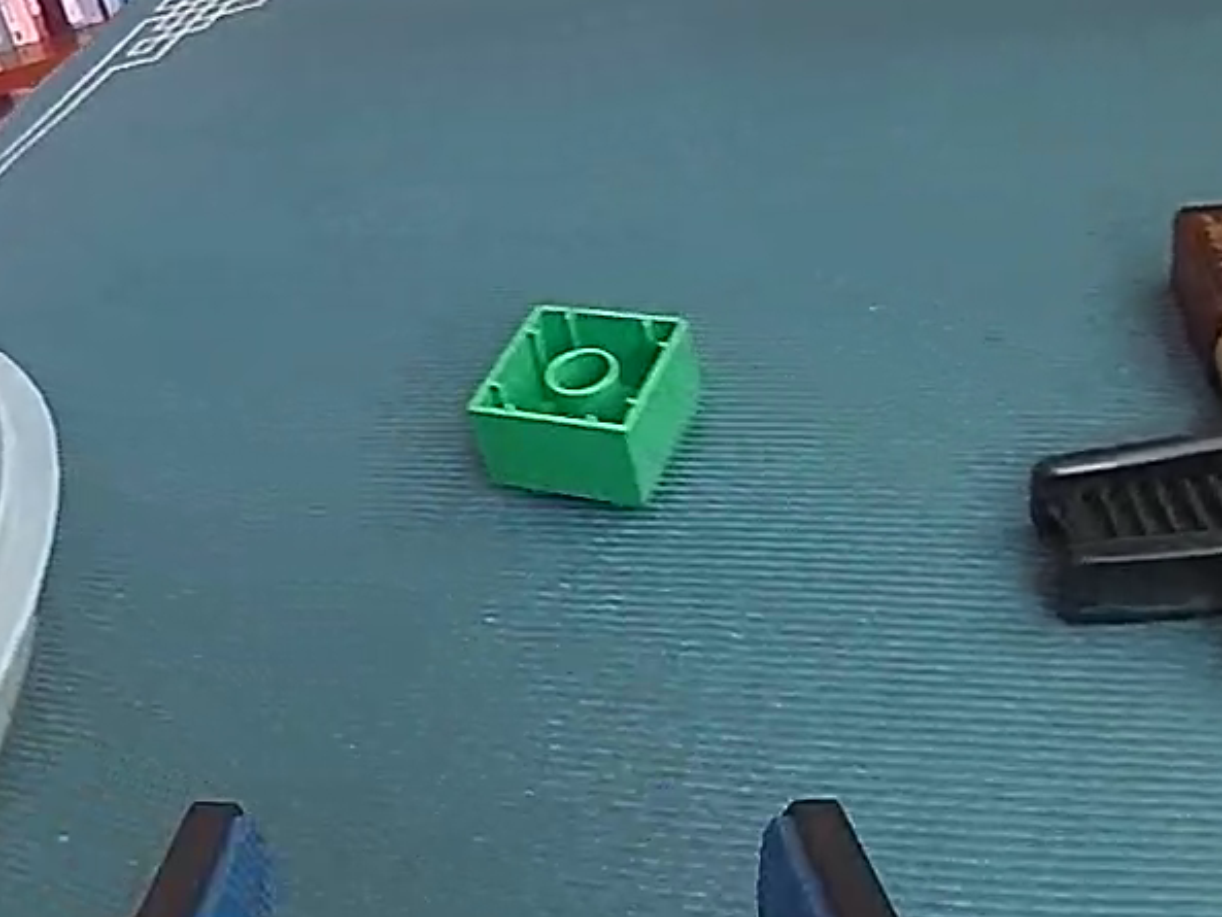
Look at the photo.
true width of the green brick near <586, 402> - 0.039m.
